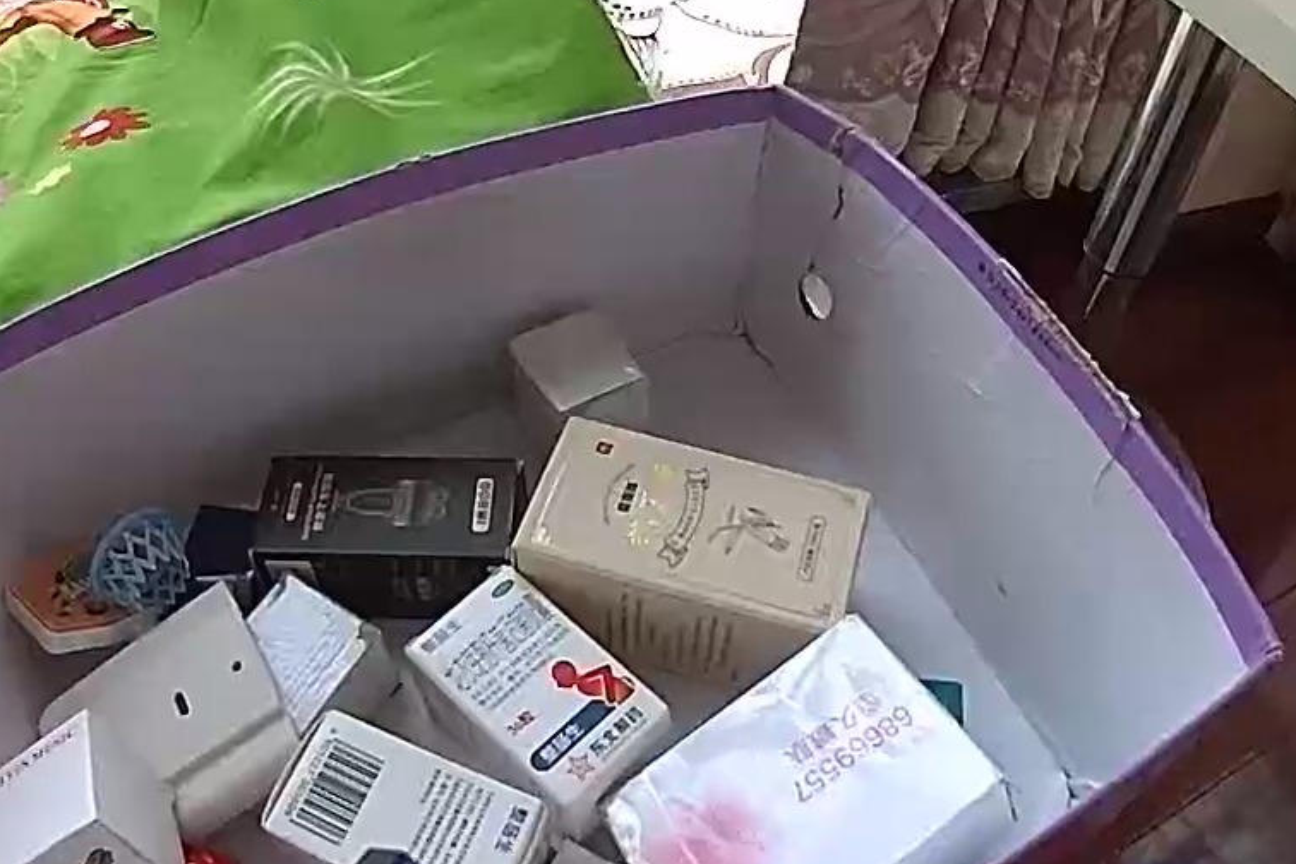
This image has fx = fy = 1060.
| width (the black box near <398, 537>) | 4.9 centimetres |
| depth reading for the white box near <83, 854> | 20.6 centimetres |
